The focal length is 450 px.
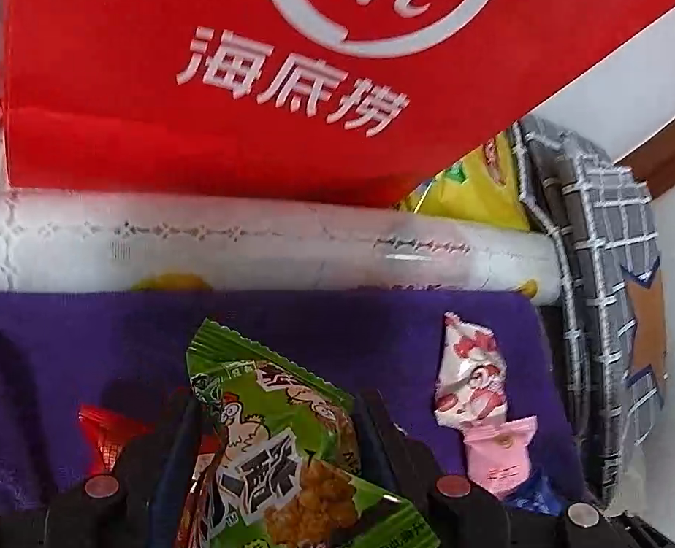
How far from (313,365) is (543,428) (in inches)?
6.81

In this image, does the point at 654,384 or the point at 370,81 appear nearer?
the point at 370,81

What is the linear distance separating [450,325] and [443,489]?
0.627 ft

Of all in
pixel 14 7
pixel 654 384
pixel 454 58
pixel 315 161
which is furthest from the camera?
pixel 654 384

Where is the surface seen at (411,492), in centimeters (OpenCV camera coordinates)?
(1.5, 4.1, 7.7)

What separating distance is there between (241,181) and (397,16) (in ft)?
0.353

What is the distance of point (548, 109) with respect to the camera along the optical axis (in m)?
0.406

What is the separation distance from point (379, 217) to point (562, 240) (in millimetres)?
202

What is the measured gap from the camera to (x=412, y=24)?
145 millimetres

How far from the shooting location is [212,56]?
0.465 feet

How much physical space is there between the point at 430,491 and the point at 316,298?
0.125 meters

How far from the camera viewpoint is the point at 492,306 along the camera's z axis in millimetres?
278

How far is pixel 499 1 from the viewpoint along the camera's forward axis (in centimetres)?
13.7

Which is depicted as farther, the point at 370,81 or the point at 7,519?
the point at 370,81

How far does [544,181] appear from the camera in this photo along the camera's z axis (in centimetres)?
34.4

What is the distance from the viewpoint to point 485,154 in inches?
13.37

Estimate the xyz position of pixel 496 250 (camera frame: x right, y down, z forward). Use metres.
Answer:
(0.101, -0.015, 0.273)

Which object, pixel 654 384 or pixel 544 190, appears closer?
pixel 544 190

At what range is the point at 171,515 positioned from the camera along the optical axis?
0.075 meters

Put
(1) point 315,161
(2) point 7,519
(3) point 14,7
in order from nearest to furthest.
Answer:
1. (2) point 7,519
2. (3) point 14,7
3. (1) point 315,161

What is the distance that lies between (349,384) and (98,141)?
0.162 meters

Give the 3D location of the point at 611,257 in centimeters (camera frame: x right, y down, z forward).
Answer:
(28.1, -1.9, 39.6)

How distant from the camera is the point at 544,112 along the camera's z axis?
409 millimetres
